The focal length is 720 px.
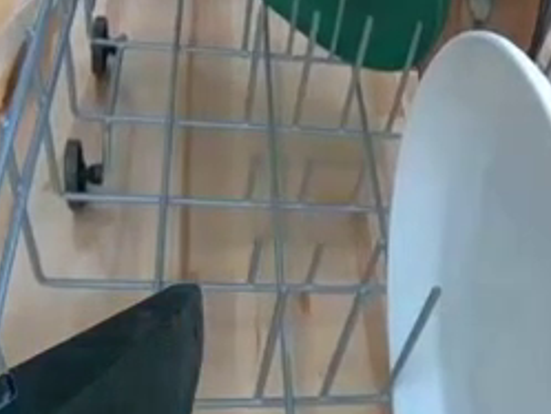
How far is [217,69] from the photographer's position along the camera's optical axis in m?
0.577

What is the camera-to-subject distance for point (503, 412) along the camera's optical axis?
25.5 centimetres

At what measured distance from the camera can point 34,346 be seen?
1.348 feet

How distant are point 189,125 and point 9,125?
0.722 ft

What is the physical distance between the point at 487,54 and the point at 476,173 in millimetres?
59

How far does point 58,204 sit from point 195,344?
0.392m

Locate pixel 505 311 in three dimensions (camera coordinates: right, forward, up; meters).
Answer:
(0.084, 0.255, -0.038)

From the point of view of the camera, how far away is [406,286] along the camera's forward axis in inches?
13.75

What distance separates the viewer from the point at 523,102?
0.209 metres

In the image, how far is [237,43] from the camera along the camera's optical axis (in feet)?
1.983

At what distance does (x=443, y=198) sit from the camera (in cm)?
30.9

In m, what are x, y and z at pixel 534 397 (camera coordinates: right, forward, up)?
(0.083, 0.223, -0.061)

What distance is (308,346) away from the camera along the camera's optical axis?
415 mm

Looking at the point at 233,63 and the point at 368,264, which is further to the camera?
the point at 233,63

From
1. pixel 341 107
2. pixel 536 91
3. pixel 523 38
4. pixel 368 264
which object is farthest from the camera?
pixel 341 107

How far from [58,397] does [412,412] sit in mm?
293

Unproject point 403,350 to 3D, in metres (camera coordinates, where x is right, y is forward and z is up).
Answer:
(0.063, 0.348, -0.070)

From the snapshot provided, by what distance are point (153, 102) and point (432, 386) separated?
1.023 ft

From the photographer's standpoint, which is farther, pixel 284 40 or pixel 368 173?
pixel 284 40

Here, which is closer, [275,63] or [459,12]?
[459,12]

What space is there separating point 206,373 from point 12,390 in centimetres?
33.5

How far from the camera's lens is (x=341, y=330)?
0.421m

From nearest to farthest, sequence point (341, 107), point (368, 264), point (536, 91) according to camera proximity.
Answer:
point (536, 91), point (368, 264), point (341, 107)
